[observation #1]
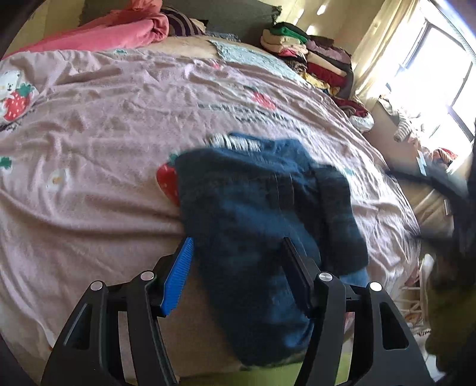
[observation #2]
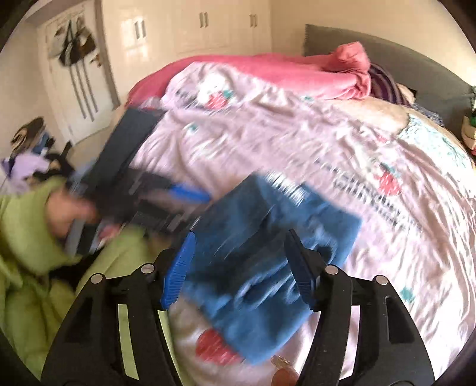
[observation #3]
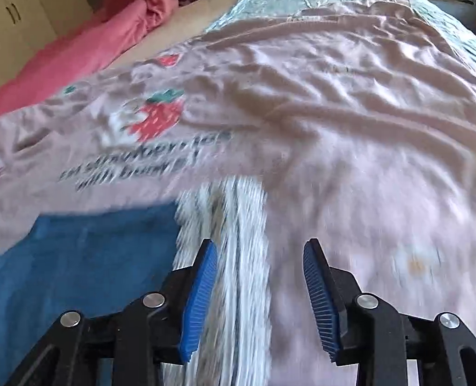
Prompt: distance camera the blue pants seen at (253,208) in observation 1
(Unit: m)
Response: 0.139 m

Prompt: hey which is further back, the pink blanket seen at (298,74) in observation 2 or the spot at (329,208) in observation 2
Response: The pink blanket seen at (298,74) in observation 2

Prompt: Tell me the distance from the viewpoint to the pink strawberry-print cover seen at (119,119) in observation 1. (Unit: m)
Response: 0.198 m

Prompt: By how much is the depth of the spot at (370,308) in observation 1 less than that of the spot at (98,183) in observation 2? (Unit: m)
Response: 0.088 m

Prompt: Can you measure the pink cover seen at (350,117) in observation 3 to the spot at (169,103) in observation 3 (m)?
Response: 0.255 m

